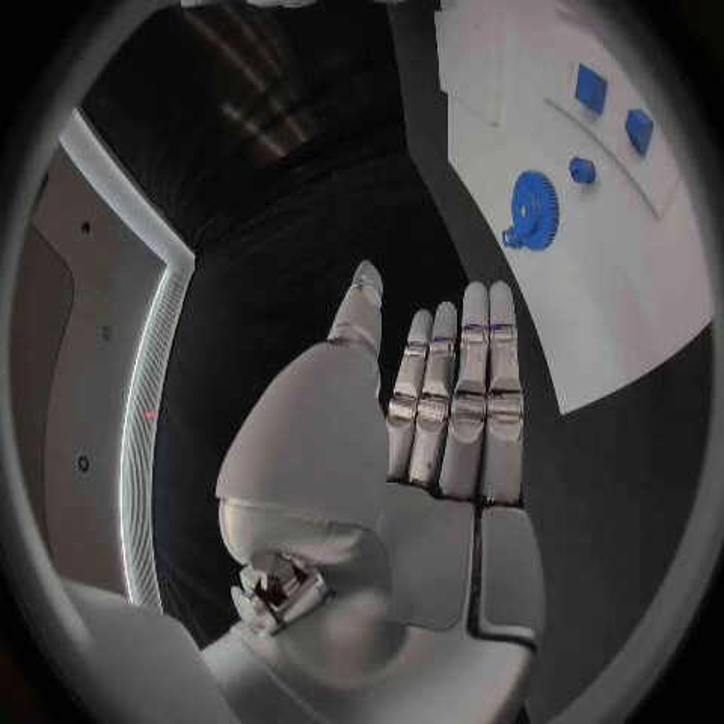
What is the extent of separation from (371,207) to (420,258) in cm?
40.3

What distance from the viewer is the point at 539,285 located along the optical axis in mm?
167

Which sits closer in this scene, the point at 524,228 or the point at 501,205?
the point at 524,228

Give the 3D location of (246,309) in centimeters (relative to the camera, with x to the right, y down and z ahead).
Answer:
(-65.0, -23.0, 100.4)

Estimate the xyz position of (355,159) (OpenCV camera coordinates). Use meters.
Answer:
(-0.064, -1.021, 1.051)

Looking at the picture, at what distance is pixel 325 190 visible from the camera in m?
1.088

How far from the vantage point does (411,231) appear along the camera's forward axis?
32.73 inches

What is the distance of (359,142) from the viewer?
95.8cm

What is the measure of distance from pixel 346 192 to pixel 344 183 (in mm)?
86

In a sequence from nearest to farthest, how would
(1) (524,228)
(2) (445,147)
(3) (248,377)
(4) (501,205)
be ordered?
(1) (524,228), (4) (501,205), (2) (445,147), (3) (248,377)

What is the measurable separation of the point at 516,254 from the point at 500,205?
57 millimetres

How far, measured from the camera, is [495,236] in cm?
23.2

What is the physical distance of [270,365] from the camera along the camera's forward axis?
853 millimetres

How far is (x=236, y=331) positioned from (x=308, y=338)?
49.9 cm

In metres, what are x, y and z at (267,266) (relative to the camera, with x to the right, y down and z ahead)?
(-0.555, -0.439, 1.046)

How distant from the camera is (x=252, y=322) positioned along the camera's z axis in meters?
0.963

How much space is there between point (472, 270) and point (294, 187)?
1355mm

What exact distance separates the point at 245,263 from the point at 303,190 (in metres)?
0.546

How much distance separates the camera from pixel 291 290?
3.071 feet

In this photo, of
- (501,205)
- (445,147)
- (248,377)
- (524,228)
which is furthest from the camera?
(248,377)

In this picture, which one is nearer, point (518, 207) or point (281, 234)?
point (518, 207)

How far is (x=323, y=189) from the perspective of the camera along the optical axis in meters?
1.098

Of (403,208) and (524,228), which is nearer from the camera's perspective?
(524,228)
